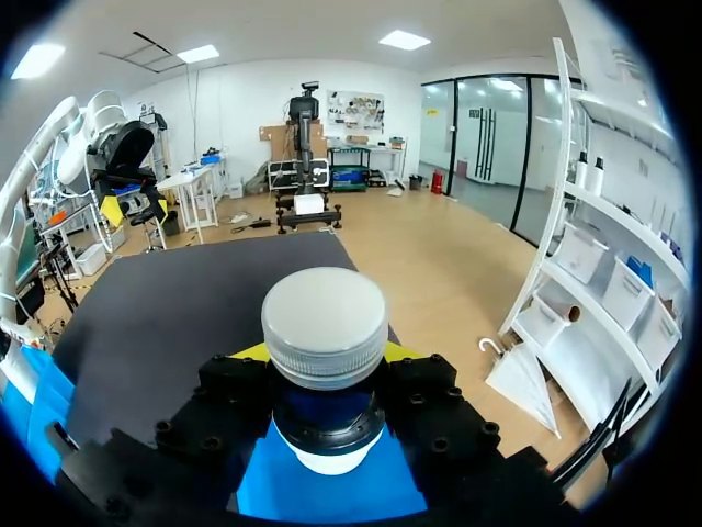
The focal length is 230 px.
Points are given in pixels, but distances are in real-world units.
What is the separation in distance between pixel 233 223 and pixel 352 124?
9.147 feet

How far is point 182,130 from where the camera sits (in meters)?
2.886

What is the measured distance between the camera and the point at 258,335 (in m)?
0.309

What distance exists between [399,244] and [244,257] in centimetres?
187.6

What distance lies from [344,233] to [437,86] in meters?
3.670

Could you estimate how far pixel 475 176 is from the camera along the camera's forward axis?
3114mm

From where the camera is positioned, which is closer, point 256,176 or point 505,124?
point 505,124

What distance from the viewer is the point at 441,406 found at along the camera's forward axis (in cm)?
5.9

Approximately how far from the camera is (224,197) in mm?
3476

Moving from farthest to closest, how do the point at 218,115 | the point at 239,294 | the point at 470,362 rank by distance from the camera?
1. the point at 218,115
2. the point at 470,362
3. the point at 239,294

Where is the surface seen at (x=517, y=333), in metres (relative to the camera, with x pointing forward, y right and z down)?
(0.983, 1.020, 0.434)

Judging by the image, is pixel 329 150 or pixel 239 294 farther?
pixel 329 150

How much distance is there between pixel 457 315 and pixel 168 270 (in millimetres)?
1544

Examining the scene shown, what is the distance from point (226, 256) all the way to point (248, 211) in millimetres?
2653

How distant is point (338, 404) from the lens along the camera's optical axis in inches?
2.90

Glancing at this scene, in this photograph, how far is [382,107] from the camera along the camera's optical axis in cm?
369.3

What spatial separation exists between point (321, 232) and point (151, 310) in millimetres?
449

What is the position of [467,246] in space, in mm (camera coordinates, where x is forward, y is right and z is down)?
(2165, 1352, -113)

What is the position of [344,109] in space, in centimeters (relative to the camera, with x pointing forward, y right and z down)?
(357.1, 11.6, -266.4)

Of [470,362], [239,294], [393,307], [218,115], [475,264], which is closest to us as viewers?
[239,294]

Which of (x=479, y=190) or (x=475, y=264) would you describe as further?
(x=479, y=190)

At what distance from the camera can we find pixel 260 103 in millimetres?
3129

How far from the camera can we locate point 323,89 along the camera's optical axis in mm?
3294
